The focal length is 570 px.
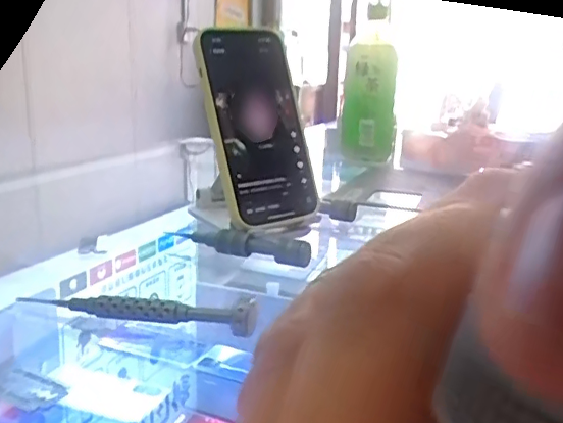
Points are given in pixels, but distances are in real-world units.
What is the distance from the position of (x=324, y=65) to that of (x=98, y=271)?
1457 mm

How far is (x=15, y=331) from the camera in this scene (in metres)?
1.71

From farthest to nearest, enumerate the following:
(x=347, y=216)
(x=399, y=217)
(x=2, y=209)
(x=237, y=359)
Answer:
1. (x=2, y=209)
2. (x=237, y=359)
3. (x=399, y=217)
4. (x=347, y=216)

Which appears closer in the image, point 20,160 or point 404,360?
point 404,360

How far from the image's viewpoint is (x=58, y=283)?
1957 millimetres

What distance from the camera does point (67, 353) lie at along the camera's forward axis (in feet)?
6.64

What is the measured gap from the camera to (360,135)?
795 millimetres

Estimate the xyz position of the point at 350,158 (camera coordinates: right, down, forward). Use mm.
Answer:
(105, -80, 865)

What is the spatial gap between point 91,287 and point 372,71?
1.75m

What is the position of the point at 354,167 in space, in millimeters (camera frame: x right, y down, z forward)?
(114, -69, 880)

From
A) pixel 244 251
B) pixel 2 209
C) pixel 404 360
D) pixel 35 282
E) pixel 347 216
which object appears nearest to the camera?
pixel 404 360

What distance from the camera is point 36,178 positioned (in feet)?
5.90

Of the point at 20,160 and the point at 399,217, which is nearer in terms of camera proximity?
the point at 399,217

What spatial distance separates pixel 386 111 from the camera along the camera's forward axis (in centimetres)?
77.5

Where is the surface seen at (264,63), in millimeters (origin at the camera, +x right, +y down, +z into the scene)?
(-13, -112, 429)

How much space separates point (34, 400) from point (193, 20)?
1779 mm

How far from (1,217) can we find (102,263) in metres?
0.54

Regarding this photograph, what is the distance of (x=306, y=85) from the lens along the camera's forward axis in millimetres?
2822

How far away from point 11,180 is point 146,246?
66.8 centimetres

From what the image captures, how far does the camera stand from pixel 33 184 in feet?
5.82

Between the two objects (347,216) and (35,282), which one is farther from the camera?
(35,282)

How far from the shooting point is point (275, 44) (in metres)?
0.43

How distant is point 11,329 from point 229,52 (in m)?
1.56
